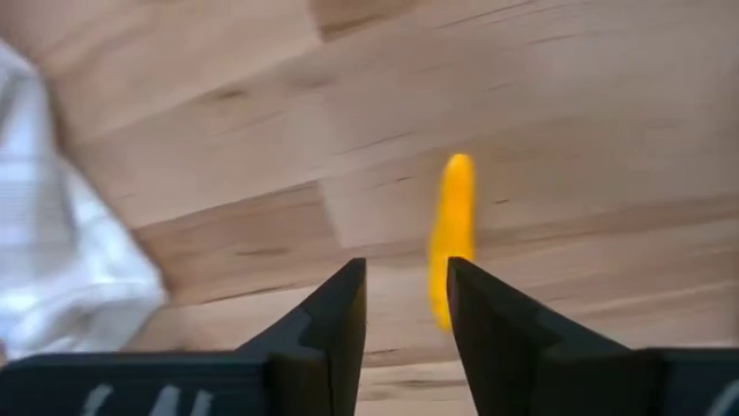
Prompt: Please say whether the yellow banana near (450, 236) lies to the right of the robot's hand.
Response: Yes

